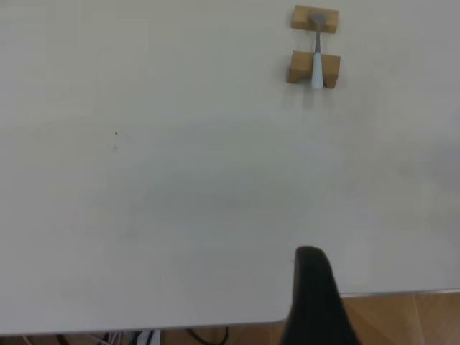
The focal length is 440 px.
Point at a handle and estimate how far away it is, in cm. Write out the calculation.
Position in the image: (317, 77)
Endpoints: (317, 52), (317, 88)
Size in pixels = 88 − 52 = 36 px
True size ≈ 4.7 cm
Depth = focal length × true size / size in pixels = 440 × 4.7 / 36 = 57.4 cm
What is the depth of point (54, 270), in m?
0.47
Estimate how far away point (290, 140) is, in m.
0.53
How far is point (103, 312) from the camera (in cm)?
45.1
